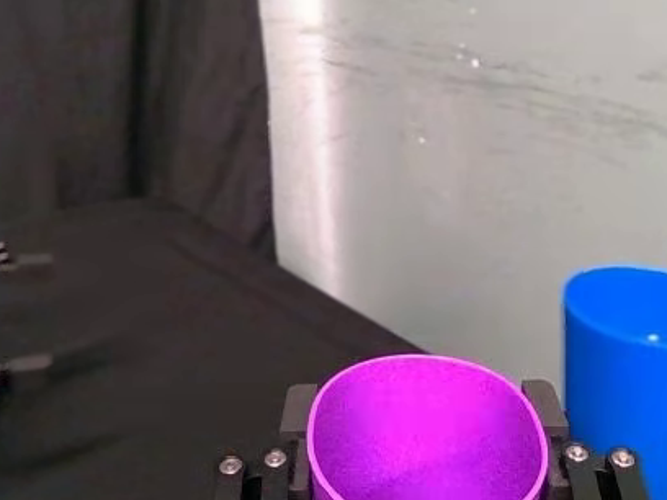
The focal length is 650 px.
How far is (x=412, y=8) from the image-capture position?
2.626ft

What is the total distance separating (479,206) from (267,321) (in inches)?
13.88

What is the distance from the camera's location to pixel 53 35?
0.744m

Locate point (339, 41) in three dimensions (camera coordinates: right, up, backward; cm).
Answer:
(0.9, 31.0, -93.8)

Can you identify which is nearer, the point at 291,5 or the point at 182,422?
the point at 182,422

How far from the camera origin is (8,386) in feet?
1.119

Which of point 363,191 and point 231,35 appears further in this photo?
point 363,191

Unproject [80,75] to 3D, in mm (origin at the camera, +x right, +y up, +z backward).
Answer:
(-302, 210, -776)

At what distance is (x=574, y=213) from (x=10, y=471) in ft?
1.839

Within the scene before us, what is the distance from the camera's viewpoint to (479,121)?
2.491ft

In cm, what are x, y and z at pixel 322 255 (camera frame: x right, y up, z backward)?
(-1.6, -0.8, -113.6)

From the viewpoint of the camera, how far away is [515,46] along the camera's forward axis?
68.7 cm

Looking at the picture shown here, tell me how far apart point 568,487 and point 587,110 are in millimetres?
576

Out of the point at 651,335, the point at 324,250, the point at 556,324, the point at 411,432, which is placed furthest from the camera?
the point at 324,250

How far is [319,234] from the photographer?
3.688 feet

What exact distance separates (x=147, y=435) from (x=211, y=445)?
0.145 feet

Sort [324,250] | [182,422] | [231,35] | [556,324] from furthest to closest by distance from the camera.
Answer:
[324,250] → [231,35] → [556,324] → [182,422]

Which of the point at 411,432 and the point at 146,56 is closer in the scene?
the point at 411,432

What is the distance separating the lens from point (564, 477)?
5.49 inches

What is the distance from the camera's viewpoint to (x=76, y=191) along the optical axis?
0.822 meters

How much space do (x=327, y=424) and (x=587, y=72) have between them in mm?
578

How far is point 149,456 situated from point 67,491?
48mm

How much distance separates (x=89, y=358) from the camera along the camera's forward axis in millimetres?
518
